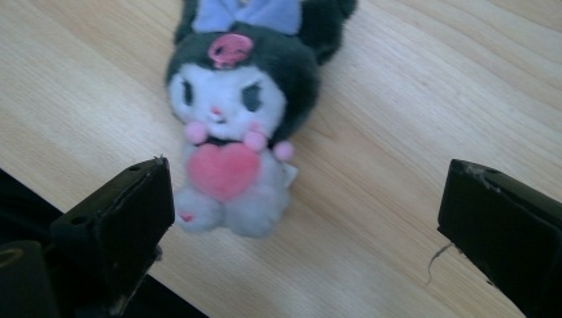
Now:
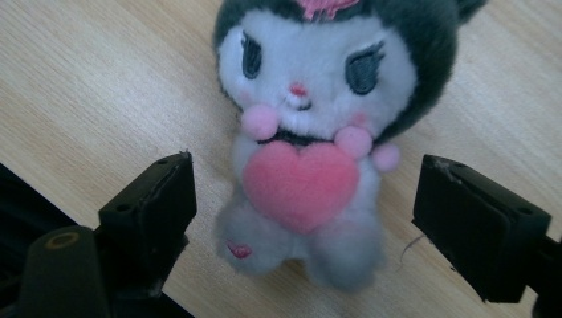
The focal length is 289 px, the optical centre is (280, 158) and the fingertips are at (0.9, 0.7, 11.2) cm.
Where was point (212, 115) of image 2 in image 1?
[174, 132]
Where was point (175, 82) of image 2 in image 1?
[146, 110]
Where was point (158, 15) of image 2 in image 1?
[131, 63]
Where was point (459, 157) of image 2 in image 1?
[354, 151]
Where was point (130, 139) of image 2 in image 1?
[114, 154]
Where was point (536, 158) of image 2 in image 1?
[411, 151]
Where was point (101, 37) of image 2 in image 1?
[90, 81]
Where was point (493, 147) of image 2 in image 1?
[380, 144]
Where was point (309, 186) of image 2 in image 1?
[224, 169]
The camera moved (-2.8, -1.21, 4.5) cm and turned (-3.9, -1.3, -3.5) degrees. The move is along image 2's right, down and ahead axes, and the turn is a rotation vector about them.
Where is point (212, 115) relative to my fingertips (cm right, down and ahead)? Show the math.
In image 1: (174, 132)
Lens distortion: small
Without the rotation = (174, 132) rotated by (3.9, 1.3, 3.5) degrees = (183, 106)
Parallax in x = 183 - 212 = -29 px
Pixels from centre = 183 - 280 = -97 px
Depth = (focal length * move right - pixels from centre * move ahead) / parallax = (289 * (-2.8) - (-97) * 4.5) / (-29) = (-809.2 - (-436.5)) / (-29) = -372.7 / (-29) = 12.9 cm
Right of the camera = (x - centre x) * depth / focal length = (212 - 280) * 12.9 / 289 = -3.0 cm
Down from the camera = (y - centre y) * depth / focal length = (115 - 158) * 12.9 / 289 = -1.9 cm
Offset = (right, down, depth) - fingertips = (-3.0, -1.9, 12.9) - (0.9, 0.7, 11.2) = (-3.9, -2.6, 1.7) cm
Is that point where the fingertips would close? no
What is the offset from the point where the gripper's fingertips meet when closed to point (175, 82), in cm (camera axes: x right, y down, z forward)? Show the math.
In image 1: (146, 110)
Lens distortion: small
Without the rotation = (146, 110) rotated by (3.9, 1.3, 3.5) degrees = (156, 82)
Parallax in x = 156 - 175 = -19 px
Pixels from centre = 156 - 280 = -124 px
Depth = (focal length * move right - pixels from centre * move ahead) / parallax = (289 * (-2.8) - (-124) * 4.5) / (-19) = (-809.2 - (-558)) / (-19) = -251.2 / (-19) = 13.2 cm
Right of the camera = (x - centre x) * depth / focal length = (175 - 280) * 13.2 / 289 = -4.8 cm
Down from the camera = (y - centre y) * depth / focal length = (82 - 158) * 13.2 / 289 = -3.5 cm
Offset = (right, down, depth) - fingertips = (-4.8, -3.5, 13.2) - (0.9, 0.7, 11.2) = (-5.7, -4.2, 2.0) cm
Is that point where the fingertips would close? no
